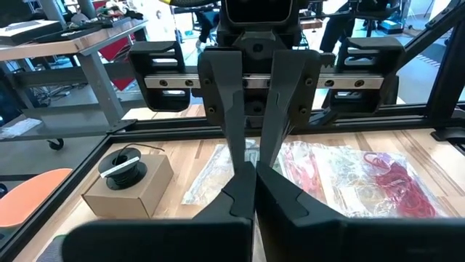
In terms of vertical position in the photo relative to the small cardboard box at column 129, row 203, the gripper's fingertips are further up.
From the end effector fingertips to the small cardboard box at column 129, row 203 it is 320 mm.
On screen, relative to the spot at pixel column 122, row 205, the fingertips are higher.
